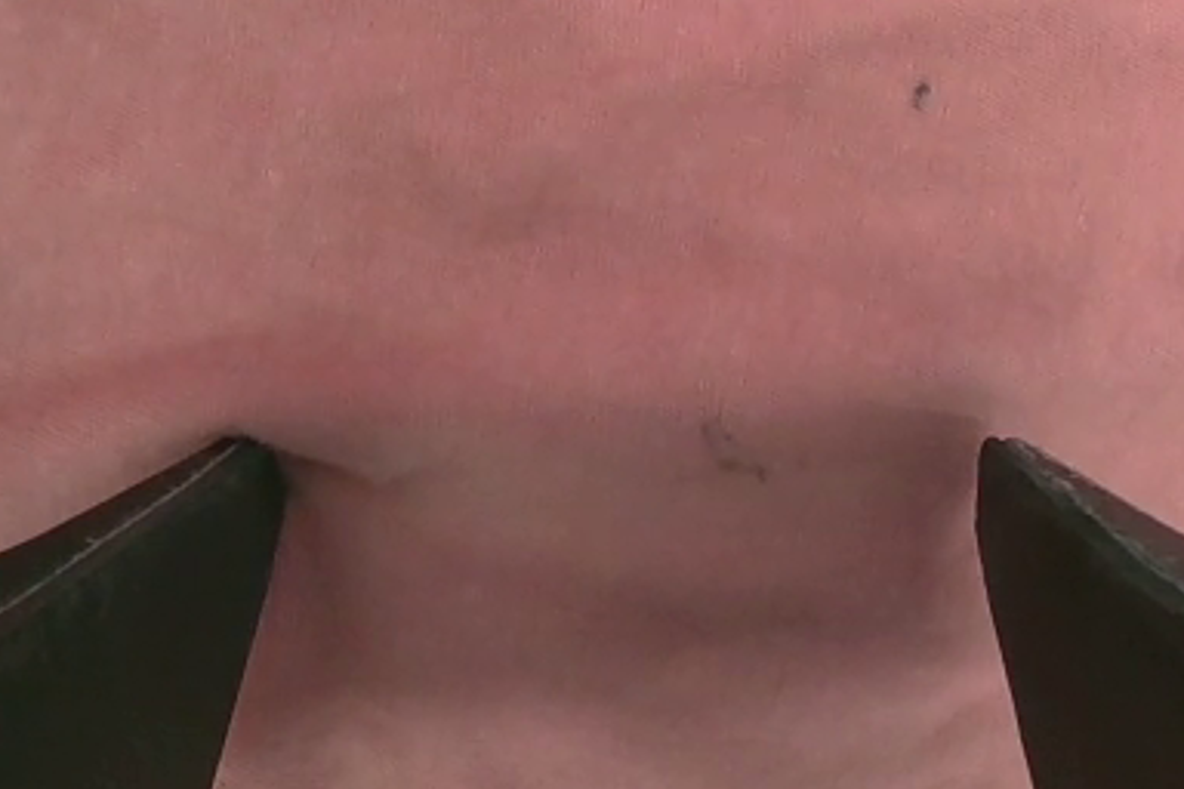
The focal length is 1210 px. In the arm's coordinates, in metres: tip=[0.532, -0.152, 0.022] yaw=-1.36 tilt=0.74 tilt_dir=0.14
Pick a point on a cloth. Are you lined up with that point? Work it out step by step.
Cloth: at (294, 1)
Spot straight below the gripper: (621, 451)
Offset right in the picture ≈ -0.039 m
Offset up in the picture ≈ 0.056 m
Picture right, in the arm's axes = (cos(yaw), sin(yaw)) = (cos(-1.36), sin(-1.36)) = (0.209, -0.978)
Picture up, in the arm's axes = (-sin(yaw), cos(yaw)) = (0.978, 0.209)
Move = offset right × picture right + offset up × picture up = -0.039 × (0.209, -0.978) + 0.056 × (0.978, 0.209) = (0.047, 0.050) m
Target = tip + move = (0.532, -0.152) + (0.047, 0.050) = (0.579, -0.102) m
Distance to move = √(0.047² + 0.050²) = 0.069 m
Lined up (within 0.02 m)? 0.069 ≥ 0.02, so no
